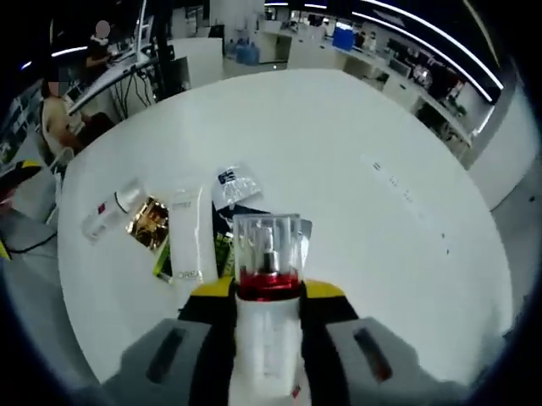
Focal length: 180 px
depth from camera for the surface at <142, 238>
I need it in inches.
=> Somewhere near 7.0 inches.
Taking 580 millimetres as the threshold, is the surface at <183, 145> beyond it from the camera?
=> no
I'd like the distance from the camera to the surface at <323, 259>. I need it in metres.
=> That's 0.188 metres.
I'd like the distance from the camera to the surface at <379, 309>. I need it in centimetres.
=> I'd estimate 15.4 centimetres.
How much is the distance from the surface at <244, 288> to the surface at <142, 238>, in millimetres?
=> About 169 millimetres apart.
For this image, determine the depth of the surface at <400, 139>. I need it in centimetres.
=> Depth: 35.9 centimetres.
